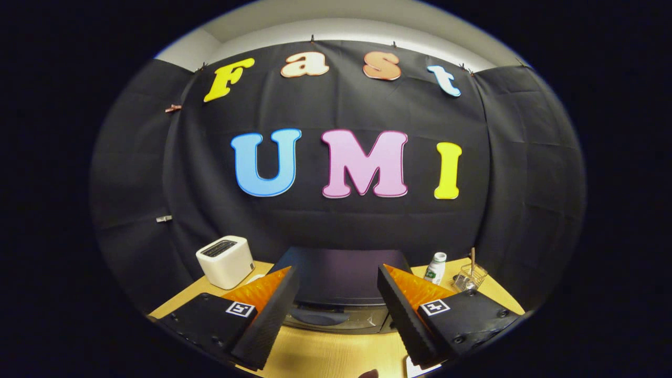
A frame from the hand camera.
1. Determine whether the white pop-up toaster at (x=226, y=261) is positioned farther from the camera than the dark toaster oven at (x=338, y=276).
yes
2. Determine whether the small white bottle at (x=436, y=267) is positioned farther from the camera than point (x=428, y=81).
no
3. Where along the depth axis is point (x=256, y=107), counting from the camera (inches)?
24.7 inches
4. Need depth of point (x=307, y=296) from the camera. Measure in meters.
0.266 meters
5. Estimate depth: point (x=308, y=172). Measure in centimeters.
68.6 centimeters
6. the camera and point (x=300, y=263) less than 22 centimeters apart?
no
